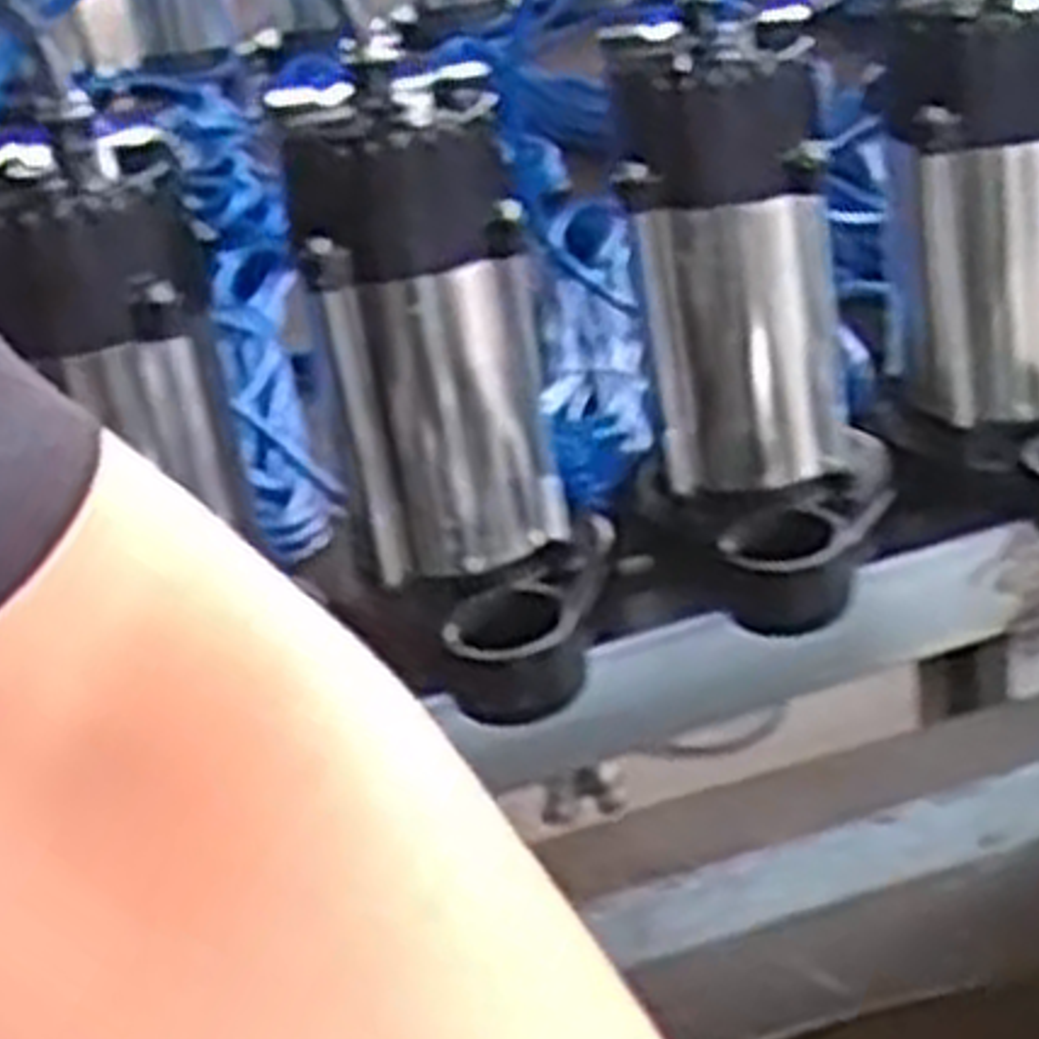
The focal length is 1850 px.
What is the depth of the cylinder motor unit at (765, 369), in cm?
79.1
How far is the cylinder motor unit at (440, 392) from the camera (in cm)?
78.8
